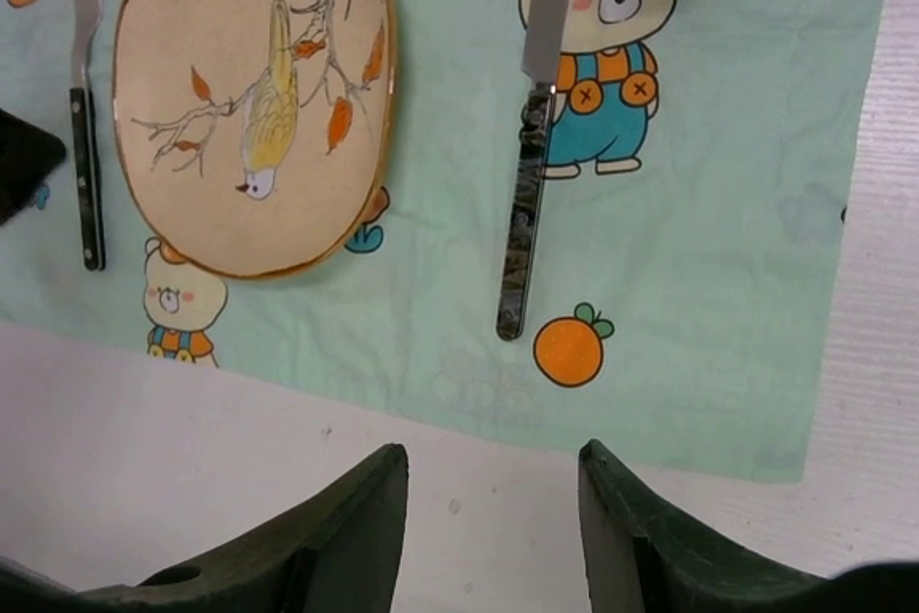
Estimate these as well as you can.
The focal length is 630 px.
tcp to the fork near (86, 131) along the approach axis, how far
A) 0.298 m
B) 0.136 m
A
tcp to the placemat near (704, 152) along the approach axis, how far
A) 0.090 m
B) 0.159 m
B
tcp to the knife handle near (536, 115) along the approach axis, how far
A) 0.099 m
B) 0.191 m
C) 0.370 m
B
tcp to the plate near (252, 88) along the approach axis, how far
A) 0.258 m
B) 0.137 m
A
tcp to the blade near (548, 8) along the approach axis, how far
A) 0.152 m
B) 0.223 m
B
If I wanted my jaws lined up with the blade near (548, 8), how far would I slide sideways?
A) left 0.022 m
B) right 0.022 m
B
